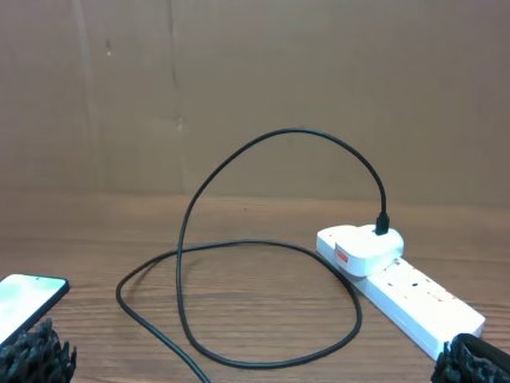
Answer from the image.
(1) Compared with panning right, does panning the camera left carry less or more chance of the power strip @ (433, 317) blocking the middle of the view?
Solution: Less.
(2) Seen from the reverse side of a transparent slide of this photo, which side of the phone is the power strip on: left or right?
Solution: Left.
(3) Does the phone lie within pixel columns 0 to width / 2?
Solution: Yes.
